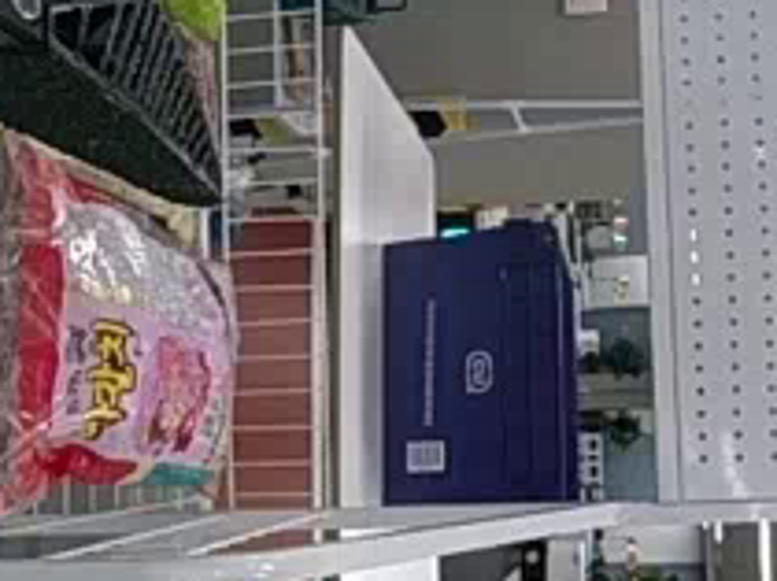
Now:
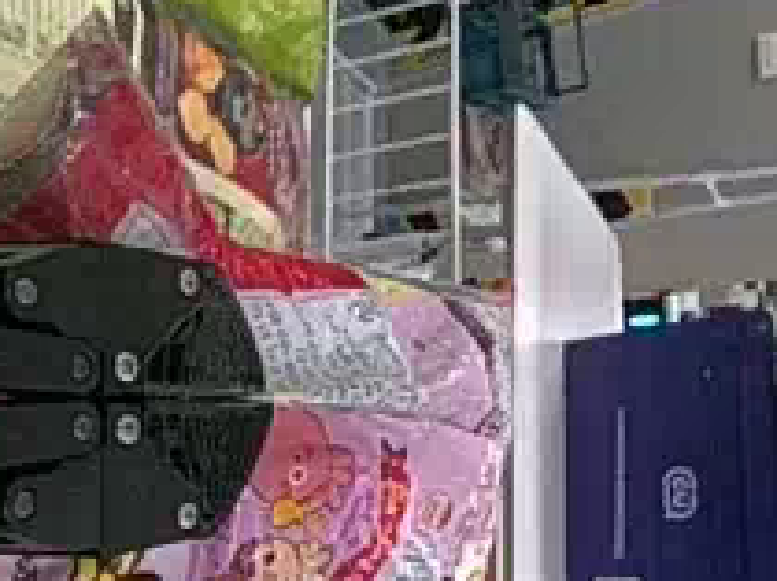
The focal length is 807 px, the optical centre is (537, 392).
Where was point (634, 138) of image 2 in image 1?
[449, 61]
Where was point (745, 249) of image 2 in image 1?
[543, 172]
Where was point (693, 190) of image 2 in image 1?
[500, 116]
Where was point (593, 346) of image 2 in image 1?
[407, 248]
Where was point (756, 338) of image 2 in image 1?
[543, 248]
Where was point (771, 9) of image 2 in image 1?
out of view
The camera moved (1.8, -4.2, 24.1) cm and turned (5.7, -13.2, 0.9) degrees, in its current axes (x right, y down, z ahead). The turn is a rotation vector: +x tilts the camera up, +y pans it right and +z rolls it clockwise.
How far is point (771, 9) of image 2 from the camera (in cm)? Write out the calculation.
Match in image 1: out of view, so can't triangulate
Depth by eye ≈ 211.6 cm
